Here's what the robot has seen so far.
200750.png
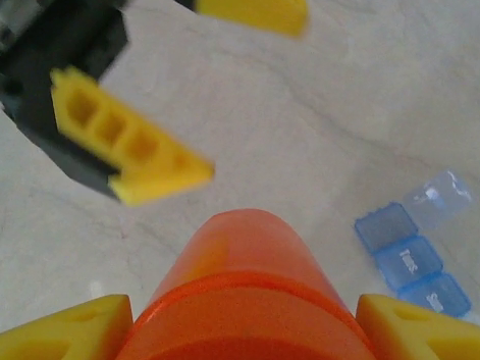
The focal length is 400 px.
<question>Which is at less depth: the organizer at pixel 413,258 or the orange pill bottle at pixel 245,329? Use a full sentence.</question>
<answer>Looking at the organizer at pixel 413,258 and the orange pill bottle at pixel 245,329, the camera sits closer to the orange pill bottle.</answer>
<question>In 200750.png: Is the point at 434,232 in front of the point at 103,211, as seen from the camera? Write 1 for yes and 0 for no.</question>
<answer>1</answer>
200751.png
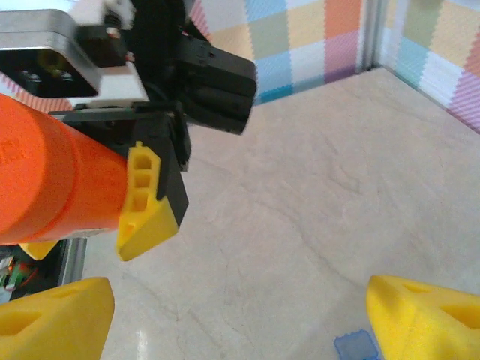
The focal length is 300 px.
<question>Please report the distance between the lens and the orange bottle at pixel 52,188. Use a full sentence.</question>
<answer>The orange bottle at pixel 52,188 sits 0.096 metres from the camera.</answer>
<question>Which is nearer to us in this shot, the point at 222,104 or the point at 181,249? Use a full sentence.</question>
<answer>When the point at 222,104 and the point at 181,249 are compared by distance to the camera, the closer is the point at 222,104.</answer>
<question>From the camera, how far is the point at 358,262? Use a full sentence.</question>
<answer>The distance between the lens and the point at 358,262 is 0.393 metres.</answer>
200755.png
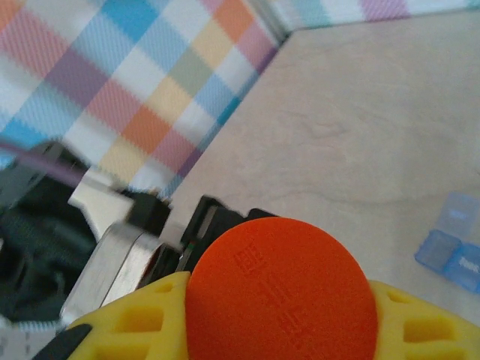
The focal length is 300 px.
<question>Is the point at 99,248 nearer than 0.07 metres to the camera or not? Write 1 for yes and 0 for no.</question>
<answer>0</answer>
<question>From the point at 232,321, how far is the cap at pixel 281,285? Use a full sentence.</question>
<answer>The 3D distance between the point at 232,321 and the cap at pixel 281,285 comes to 0.015 metres.</answer>
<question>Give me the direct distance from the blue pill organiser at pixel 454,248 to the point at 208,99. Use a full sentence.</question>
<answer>A string stretched from the blue pill organiser at pixel 454,248 to the point at 208,99 would measure 0.614 metres.</answer>
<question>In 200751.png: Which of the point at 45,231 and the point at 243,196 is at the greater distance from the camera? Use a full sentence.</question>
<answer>Between the point at 45,231 and the point at 243,196, the more distant from the lens is the point at 243,196.</answer>
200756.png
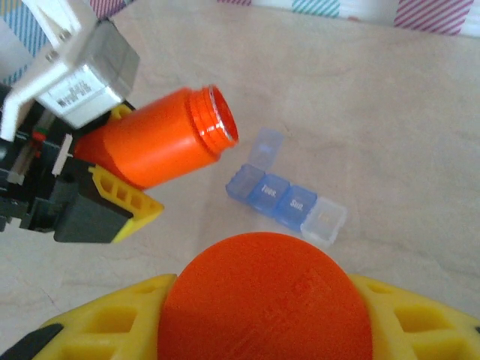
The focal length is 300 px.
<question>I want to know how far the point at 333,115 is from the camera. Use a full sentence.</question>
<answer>In this image, the depth of the point at 333,115 is roughly 0.359 metres.</answer>
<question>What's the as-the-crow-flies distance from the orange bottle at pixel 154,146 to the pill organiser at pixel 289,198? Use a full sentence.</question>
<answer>A string stretched from the orange bottle at pixel 154,146 to the pill organiser at pixel 289,198 would measure 0.144 metres.</answer>
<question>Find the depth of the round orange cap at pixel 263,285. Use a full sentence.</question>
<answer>The range from the camera to the round orange cap at pixel 263,285 is 0.069 metres.</answer>
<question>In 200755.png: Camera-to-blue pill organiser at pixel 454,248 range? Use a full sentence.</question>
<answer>As far as I can tell, the blue pill organiser at pixel 454,248 is 0.281 metres from the camera.</answer>
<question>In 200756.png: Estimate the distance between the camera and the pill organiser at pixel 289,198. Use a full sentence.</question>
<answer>From where the picture was taken, the pill organiser at pixel 289,198 is about 0.276 metres away.</answer>
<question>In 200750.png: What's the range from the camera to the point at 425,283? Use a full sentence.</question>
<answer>The distance between the lens and the point at 425,283 is 0.277 metres.</answer>
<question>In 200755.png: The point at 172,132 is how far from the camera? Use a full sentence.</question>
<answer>From where the picture was taken, the point at 172,132 is about 0.732 metres away.</answer>
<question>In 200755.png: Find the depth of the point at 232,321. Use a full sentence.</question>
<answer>The camera sees the point at 232,321 at a depth of 0.071 metres.</answer>
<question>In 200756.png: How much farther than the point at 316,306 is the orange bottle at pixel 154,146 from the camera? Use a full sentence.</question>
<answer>Depth-wise, the orange bottle at pixel 154,146 exceeds the point at 316,306 by 0.109 metres.</answer>
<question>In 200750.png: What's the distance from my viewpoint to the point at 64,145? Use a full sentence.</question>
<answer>The point at 64,145 sits 0.128 metres from the camera.</answer>
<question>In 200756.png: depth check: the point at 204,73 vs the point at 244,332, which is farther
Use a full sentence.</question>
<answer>Of the point at 204,73 and the point at 244,332, the one with the larger depth is the point at 204,73.</answer>
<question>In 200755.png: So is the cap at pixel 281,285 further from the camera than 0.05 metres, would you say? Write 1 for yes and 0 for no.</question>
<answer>1</answer>
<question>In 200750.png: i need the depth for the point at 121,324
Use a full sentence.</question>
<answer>The z-distance from the camera to the point at 121,324 is 0.077 metres.</answer>
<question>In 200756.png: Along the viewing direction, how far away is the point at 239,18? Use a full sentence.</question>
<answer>In camera coordinates, the point at 239,18 has a depth of 0.539 metres.</answer>
